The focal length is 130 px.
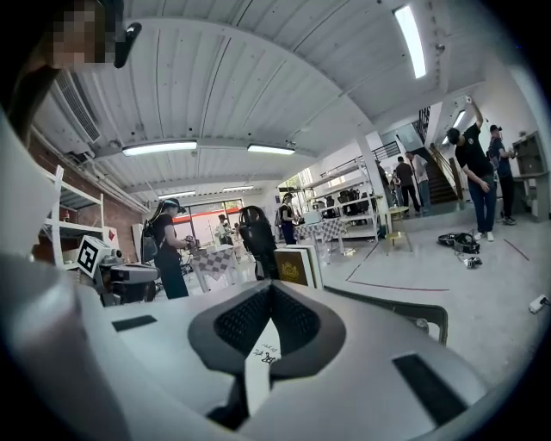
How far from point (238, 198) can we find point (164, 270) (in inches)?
155.33

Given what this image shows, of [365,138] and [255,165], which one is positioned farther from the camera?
[255,165]

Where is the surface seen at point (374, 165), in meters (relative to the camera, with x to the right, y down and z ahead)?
(2.522, -1.264, 2.616)

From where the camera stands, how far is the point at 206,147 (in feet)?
7.14

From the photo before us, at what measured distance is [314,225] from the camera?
232.6cm

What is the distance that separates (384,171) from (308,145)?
85.27 inches

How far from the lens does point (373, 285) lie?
124.2 cm

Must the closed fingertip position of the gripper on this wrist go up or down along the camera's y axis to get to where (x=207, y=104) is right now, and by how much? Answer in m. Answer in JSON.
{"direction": "up", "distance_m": 1.717}

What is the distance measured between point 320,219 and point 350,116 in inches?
96.60

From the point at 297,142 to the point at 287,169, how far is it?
1.67m

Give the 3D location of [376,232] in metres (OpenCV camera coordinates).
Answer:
(2.333, 0.366, 2.467)

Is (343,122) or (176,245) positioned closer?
(176,245)

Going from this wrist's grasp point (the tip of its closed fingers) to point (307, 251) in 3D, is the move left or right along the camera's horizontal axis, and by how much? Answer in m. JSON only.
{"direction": "right", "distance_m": 0.139}

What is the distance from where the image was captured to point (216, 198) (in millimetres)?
4597

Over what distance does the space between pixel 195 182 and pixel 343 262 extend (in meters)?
4.41

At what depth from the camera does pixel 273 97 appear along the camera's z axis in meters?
1.64

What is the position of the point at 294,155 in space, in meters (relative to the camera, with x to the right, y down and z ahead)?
(0.674, -1.909, 3.793)

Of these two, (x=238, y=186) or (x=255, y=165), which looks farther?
(x=238, y=186)

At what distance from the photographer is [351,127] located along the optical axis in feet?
8.69

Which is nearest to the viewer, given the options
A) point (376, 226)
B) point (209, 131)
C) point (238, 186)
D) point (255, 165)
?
point (209, 131)

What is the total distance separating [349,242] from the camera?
10.210 ft

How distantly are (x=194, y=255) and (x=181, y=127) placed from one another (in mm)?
2106

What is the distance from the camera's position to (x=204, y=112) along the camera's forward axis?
1565 millimetres

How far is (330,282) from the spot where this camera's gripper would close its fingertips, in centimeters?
198.1

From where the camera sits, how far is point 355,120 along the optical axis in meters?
2.37

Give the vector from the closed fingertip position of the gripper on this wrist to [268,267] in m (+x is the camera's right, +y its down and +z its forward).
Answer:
(-0.040, 0.417, 1.049)

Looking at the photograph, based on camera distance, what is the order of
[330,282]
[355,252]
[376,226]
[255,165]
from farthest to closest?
[255,165] → [376,226] → [355,252] → [330,282]
